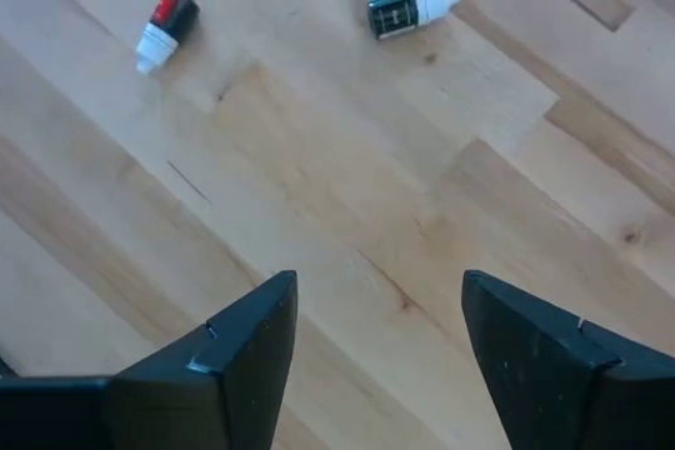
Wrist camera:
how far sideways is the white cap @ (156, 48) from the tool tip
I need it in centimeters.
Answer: Approximately 11.7 cm left.
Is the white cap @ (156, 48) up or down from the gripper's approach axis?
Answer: The gripper should go up.
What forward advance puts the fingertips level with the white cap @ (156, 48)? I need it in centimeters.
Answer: Around 14.4 cm forward.
